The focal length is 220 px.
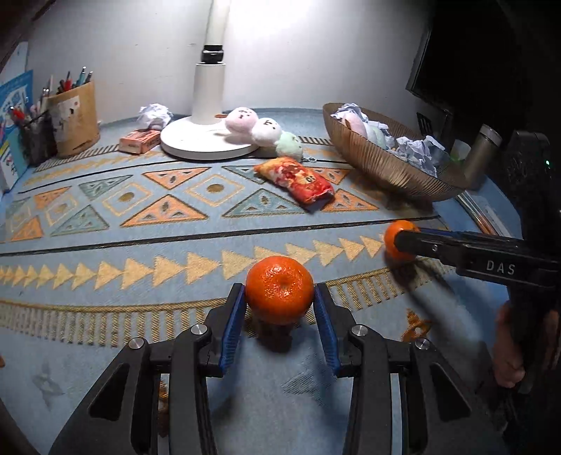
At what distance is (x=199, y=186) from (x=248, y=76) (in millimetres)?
258

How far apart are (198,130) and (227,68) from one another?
0.478 ft

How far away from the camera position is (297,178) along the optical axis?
217mm

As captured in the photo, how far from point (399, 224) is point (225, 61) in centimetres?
37.4

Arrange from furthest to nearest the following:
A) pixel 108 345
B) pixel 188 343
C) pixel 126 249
1. pixel 126 249
2. pixel 108 345
3. pixel 188 343

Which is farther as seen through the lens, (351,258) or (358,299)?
(351,258)

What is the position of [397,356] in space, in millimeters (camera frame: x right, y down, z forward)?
(45, 46, 62)

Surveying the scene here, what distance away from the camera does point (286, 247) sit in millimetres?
181

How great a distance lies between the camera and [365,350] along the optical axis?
6.3cm

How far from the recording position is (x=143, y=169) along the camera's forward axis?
0.221 metres

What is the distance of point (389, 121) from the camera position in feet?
1.219

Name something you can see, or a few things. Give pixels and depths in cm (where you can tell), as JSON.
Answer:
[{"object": "small orange box", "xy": [139, 139], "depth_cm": 23.1}, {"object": "paper ball", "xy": [154, 116], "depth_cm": 24.4}, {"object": "metal cylinder", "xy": [480, 154]}, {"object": "tangerine", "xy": [279, 294], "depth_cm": 10.7}, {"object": "pen holder", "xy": [75, 118]}]

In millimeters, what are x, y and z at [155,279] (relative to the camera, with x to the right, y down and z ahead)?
(-90, 33, 138)

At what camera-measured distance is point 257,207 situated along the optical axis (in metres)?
0.209

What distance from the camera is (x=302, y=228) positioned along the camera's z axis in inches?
7.88

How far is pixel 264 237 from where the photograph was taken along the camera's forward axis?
18.4cm

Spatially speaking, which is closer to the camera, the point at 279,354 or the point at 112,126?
the point at 279,354

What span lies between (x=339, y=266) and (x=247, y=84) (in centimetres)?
35.6
